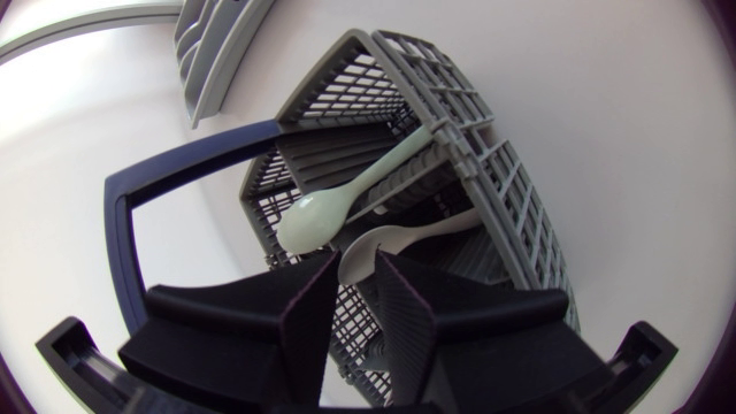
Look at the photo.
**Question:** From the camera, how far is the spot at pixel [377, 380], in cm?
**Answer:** 16.3

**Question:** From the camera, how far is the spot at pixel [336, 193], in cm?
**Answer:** 12.9

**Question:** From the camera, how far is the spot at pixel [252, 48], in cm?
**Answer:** 32.1

